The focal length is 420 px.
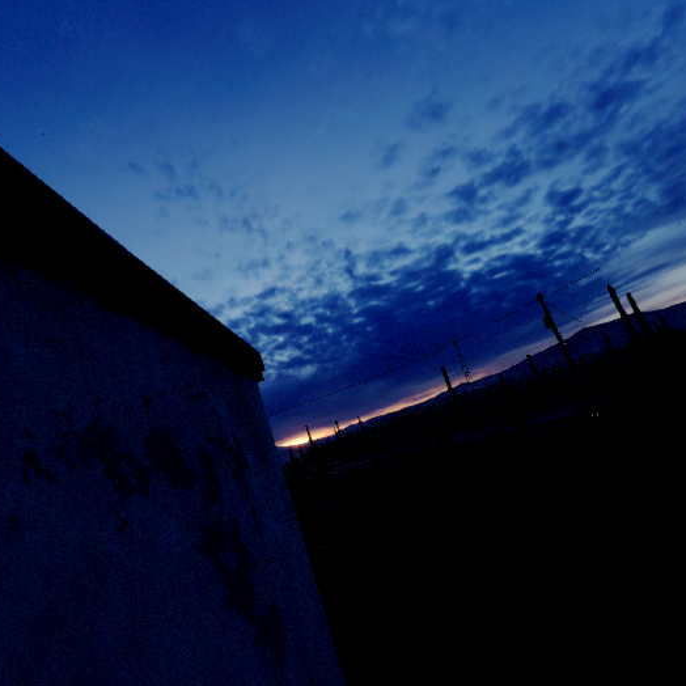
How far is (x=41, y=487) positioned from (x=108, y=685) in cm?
51

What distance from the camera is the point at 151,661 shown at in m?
1.12

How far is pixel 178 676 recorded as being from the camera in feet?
3.98

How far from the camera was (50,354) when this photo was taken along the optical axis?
3.81ft

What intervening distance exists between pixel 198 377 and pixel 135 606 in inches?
50.9

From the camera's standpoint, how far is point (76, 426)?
116 cm

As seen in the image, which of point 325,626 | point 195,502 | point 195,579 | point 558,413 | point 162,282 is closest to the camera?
point 195,579

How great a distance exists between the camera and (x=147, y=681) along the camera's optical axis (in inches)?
42.3

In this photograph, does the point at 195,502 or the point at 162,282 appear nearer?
the point at 195,502

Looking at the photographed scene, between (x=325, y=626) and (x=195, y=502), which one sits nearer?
(x=195, y=502)

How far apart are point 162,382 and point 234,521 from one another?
83cm

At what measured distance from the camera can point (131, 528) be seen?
4.08 ft

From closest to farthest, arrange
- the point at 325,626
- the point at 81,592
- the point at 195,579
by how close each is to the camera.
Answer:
the point at 81,592
the point at 195,579
the point at 325,626

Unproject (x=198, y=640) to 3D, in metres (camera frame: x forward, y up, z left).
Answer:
(1.38, -1.05, 0.51)

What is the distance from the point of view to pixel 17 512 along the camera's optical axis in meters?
0.87

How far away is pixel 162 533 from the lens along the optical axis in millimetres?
1403

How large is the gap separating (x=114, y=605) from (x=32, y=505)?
374 mm

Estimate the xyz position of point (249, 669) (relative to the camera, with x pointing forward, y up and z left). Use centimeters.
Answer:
(168, -138, 40)

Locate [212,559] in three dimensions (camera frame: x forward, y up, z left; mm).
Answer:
(1698, -923, 556)

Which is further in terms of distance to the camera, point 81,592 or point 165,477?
point 165,477

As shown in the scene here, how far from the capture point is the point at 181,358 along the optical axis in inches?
84.0

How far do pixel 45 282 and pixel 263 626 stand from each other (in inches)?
71.9

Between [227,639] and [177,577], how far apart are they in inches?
16.6
